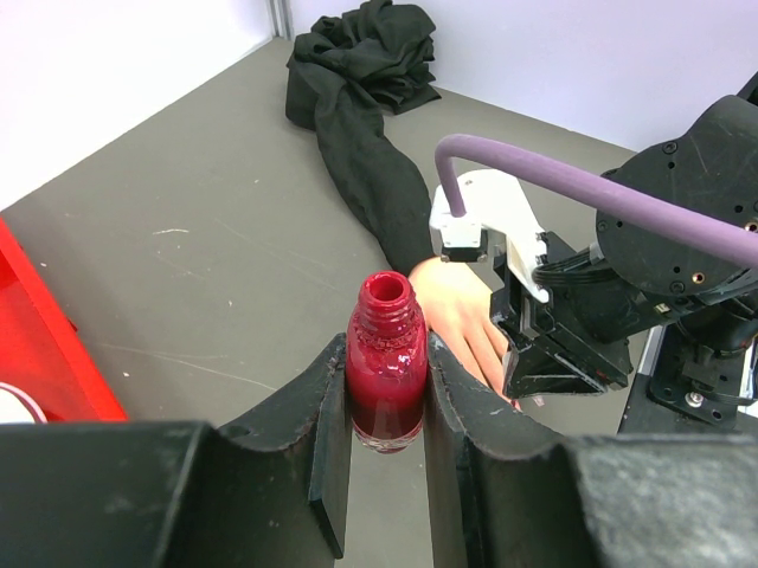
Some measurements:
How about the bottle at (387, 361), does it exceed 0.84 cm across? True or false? true
